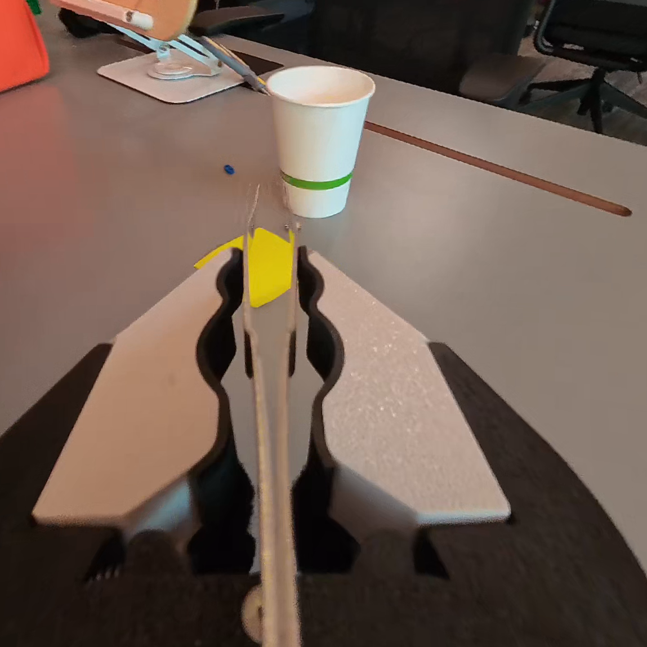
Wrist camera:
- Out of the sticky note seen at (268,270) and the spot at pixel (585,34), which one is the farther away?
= spot at pixel (585,34)
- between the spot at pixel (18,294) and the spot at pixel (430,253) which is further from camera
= spot at pixel (430,253)
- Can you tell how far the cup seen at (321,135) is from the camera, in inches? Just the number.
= 14.0
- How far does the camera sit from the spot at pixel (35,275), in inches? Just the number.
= 13.6
